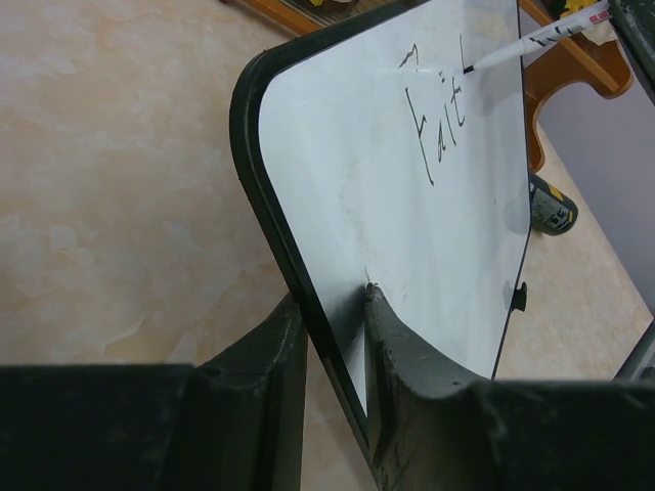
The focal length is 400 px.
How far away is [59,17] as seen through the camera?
286 mm

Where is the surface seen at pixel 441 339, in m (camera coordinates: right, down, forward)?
(0.059, 0.050, 0.216)

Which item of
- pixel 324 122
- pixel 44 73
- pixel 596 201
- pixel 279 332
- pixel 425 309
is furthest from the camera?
pixel 596 201

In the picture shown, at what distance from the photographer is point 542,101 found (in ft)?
1.815

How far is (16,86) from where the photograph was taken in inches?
9.78

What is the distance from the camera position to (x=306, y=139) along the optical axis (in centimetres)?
12.1

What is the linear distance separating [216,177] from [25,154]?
116mm

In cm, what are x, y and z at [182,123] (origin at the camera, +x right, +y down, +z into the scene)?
(-11.5, -9.5, 30.6)

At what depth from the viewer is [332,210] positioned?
131 mm

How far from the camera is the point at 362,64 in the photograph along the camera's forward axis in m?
0.150

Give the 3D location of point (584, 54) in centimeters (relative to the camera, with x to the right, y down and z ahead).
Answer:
(30.5, -23.2, 47.7)

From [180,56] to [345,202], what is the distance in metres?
0.277

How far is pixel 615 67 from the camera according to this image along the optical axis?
0.511m

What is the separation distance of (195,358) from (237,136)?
18.1cm

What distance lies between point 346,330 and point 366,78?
0.094 m

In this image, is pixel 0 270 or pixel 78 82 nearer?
pixel 0 270

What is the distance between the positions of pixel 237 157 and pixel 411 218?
0.339 ft

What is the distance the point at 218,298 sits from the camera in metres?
0.264

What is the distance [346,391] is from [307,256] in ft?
0.164

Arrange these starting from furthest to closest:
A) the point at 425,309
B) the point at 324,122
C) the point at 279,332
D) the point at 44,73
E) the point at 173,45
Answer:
1. the point at 173,45
2. the point at 44,73
3. the point at 425,309
4. the point at 324,122
5. the point at 279,332

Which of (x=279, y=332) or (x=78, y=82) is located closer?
(x=279, y=332)

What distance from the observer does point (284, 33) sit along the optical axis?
1.398ft

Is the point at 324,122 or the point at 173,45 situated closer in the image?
the point at 324,122
